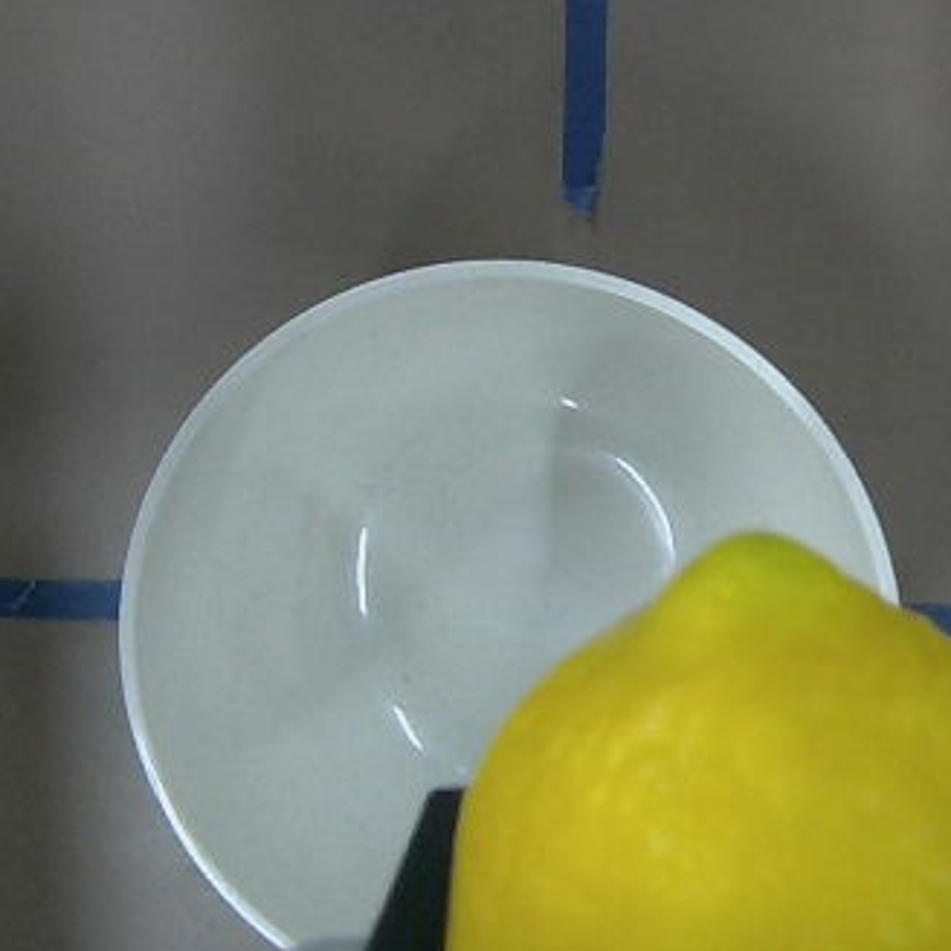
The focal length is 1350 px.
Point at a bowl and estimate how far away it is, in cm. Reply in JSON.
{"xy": [459, 465], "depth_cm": 32.5}
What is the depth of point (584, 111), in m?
0.316
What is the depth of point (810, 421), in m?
0.278
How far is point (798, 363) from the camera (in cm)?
32.0
